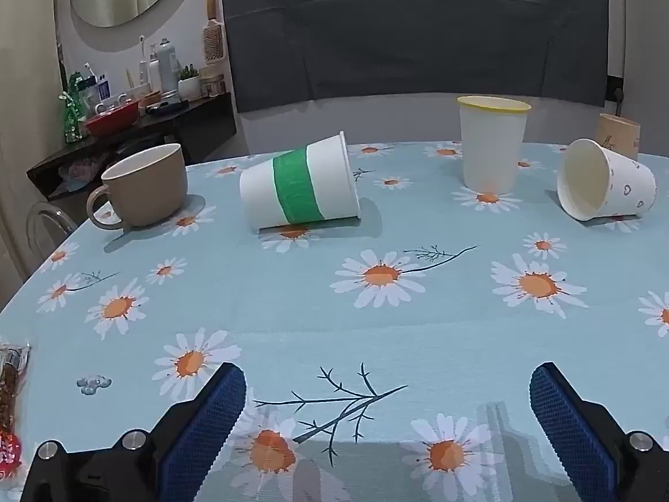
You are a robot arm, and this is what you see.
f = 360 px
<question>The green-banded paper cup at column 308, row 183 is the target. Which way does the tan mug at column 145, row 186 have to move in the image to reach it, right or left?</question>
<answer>Right.</answer>
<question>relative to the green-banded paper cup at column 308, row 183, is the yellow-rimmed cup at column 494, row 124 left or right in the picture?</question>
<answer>Right.</answer>
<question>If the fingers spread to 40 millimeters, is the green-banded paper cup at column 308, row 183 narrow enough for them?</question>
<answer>No.</answer>
